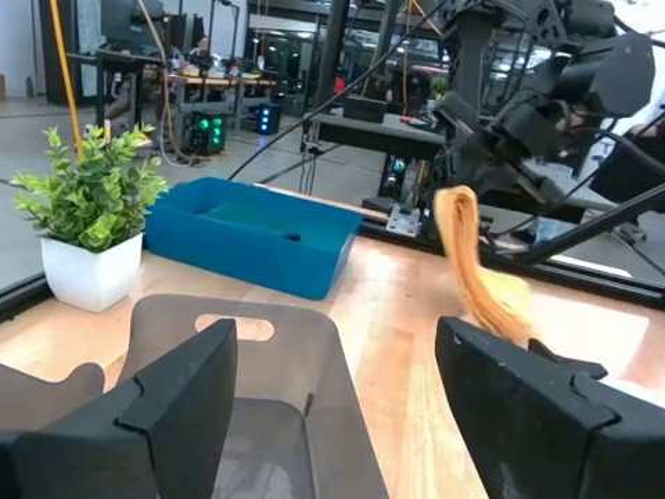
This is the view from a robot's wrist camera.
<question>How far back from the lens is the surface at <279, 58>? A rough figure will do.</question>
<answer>4.43 meters</answer>
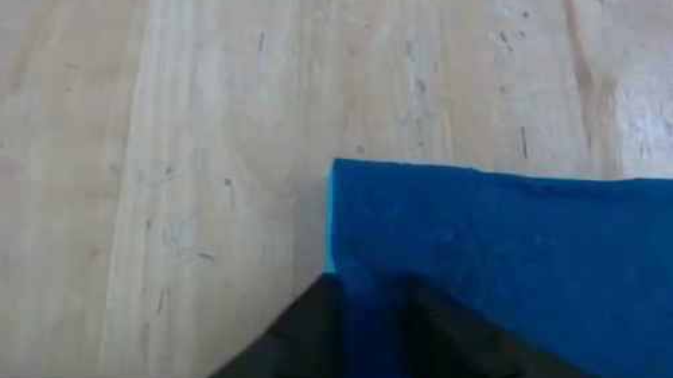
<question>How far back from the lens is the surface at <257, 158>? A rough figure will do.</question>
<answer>0.11 meters</answer>
